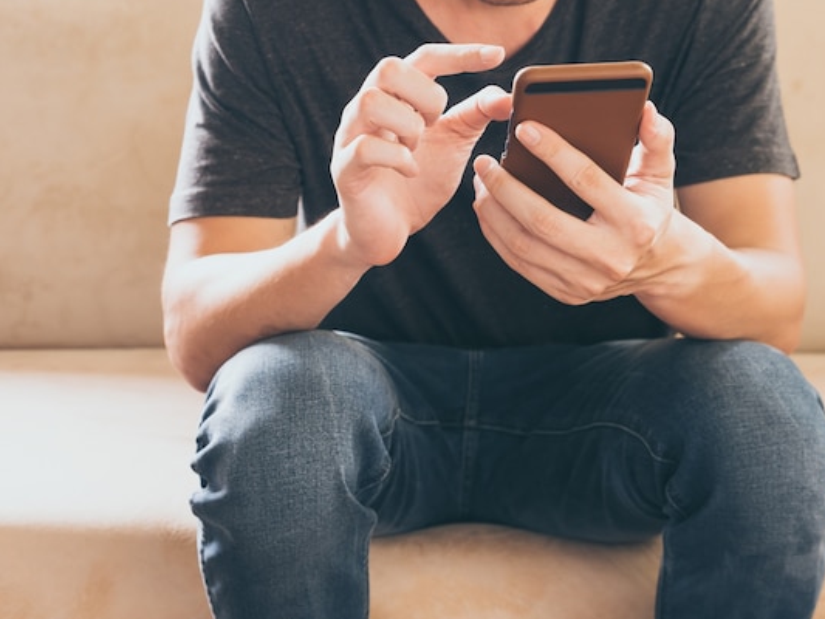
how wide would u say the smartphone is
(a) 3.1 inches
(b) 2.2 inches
a
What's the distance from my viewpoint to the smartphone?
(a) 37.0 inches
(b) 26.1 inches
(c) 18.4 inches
a
